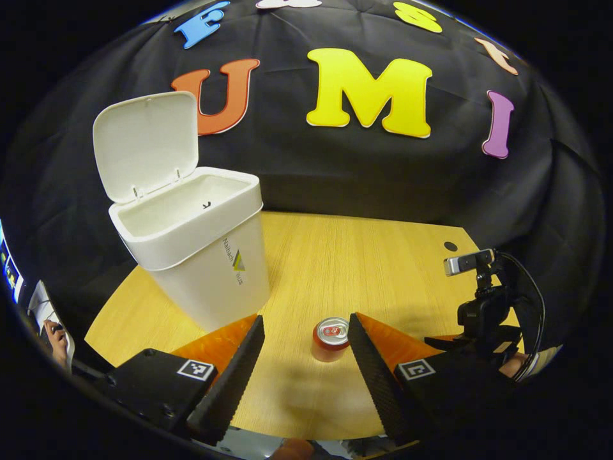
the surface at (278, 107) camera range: 43 cm
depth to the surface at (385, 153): 48 cm
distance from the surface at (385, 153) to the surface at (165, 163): 51 cm
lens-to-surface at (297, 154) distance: 51 cm
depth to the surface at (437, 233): 61 cm
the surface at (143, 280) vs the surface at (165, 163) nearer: The surface at (165, 163)
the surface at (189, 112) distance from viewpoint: 26 cm
